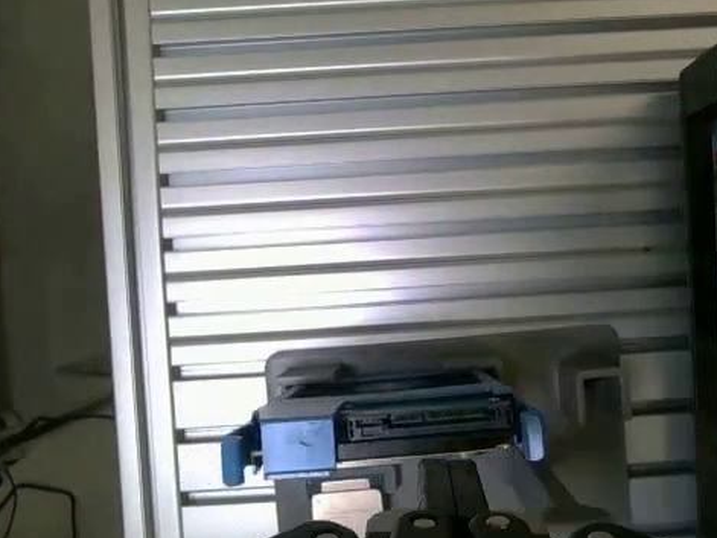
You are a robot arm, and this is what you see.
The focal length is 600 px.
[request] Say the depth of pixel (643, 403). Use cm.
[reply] 35.8 cm, roughly.
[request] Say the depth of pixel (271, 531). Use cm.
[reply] 36.9 cm, roughly.
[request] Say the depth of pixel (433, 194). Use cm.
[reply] 36.8 cm, roughly.
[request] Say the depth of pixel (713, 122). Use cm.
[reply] 33.1 cm, roughly.
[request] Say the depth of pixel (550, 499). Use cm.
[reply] 24.6 cm, roughly.
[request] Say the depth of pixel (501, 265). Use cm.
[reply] 36.4 cm, roughly.
